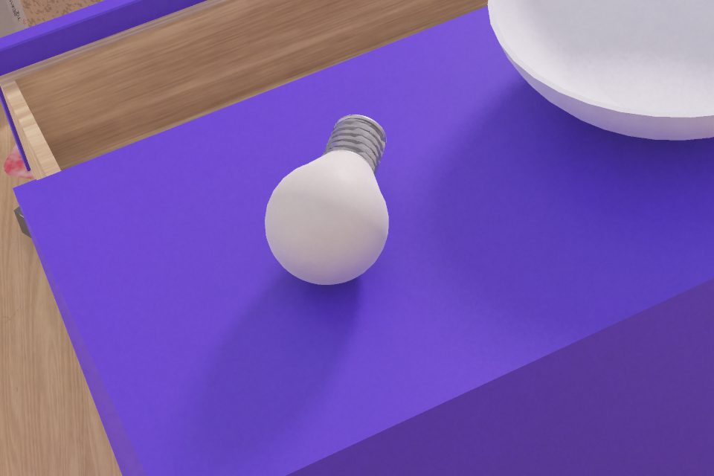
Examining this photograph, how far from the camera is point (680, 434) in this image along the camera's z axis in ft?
2.213

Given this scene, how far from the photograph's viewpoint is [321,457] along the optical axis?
556mm

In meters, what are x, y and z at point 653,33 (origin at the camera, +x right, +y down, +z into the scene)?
(0.150, -0.103, 0.712)

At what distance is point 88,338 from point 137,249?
55mm

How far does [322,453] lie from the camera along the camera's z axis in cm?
55.7

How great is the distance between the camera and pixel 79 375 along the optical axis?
1.028 meters

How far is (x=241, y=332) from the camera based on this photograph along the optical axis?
60.6 cm

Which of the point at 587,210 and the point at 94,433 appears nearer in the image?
the point at 587,210

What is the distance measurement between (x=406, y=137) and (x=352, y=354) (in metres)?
0.136

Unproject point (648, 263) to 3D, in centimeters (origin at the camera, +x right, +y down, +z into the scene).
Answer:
(12.6, 1.1, 61.0)

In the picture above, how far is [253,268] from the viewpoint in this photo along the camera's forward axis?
631 mm

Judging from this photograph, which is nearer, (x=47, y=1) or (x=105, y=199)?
(x=105, y=199)

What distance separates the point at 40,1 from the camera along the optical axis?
1109mm

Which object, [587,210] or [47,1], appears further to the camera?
[47,1]

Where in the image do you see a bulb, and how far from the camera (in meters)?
(332, 207), 0.582 meters

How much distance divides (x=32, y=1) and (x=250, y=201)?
0.527m

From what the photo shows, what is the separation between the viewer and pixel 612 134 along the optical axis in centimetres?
66.9

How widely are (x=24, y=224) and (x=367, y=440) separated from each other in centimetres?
63.0
